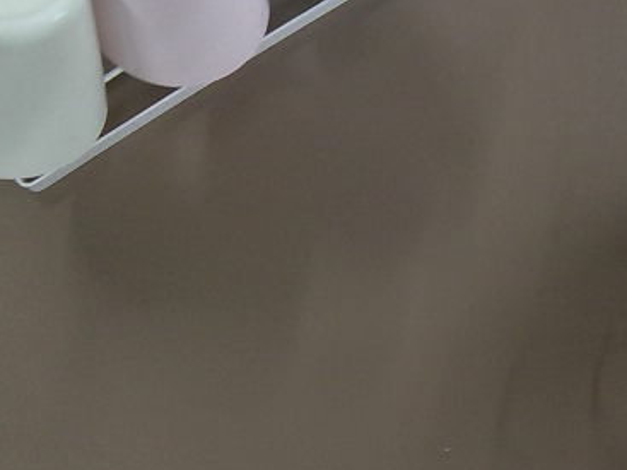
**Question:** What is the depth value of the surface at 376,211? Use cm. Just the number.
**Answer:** 42.7

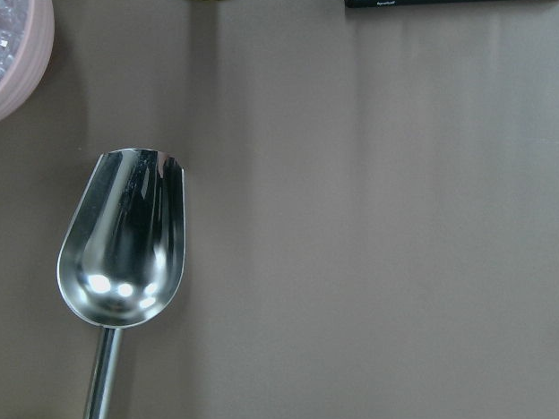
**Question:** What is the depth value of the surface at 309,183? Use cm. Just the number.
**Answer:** 37.2

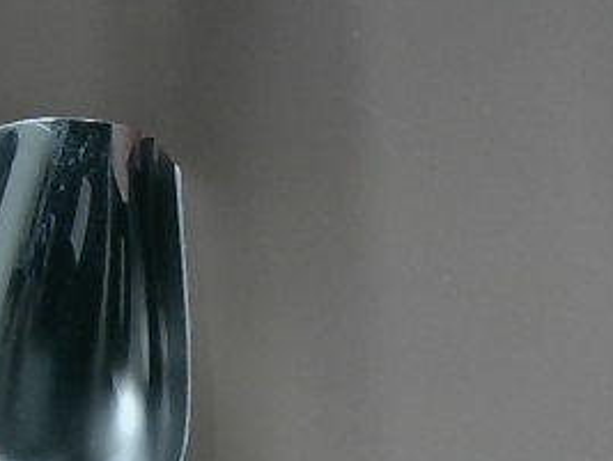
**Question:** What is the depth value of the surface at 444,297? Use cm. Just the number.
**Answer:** 35.1

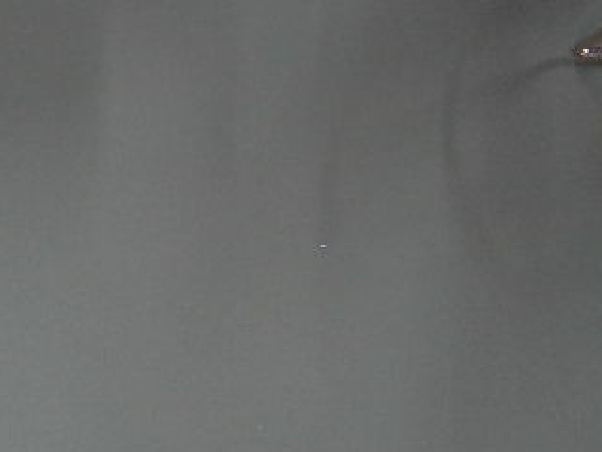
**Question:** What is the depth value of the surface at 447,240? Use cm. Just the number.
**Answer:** 35.4

